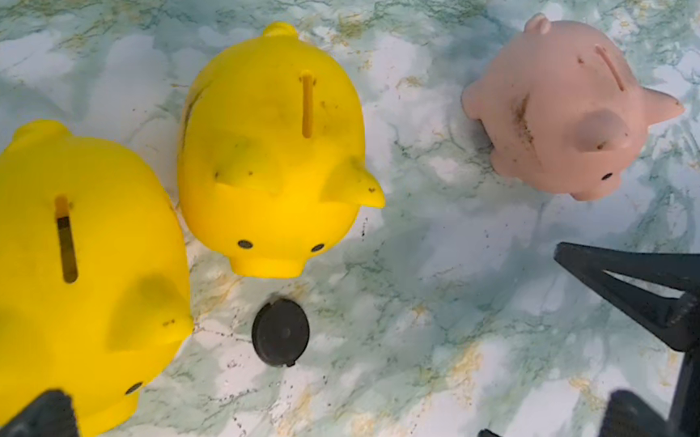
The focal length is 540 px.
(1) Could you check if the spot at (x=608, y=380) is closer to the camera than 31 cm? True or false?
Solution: false
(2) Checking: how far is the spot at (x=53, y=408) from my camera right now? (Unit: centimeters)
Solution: 9.7 cm
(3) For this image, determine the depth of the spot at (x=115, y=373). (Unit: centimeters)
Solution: 21.9 cm
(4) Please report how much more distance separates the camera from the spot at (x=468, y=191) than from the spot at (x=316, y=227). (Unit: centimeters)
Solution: 14.9 cm
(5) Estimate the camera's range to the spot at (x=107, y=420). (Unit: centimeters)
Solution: 24.0 cm
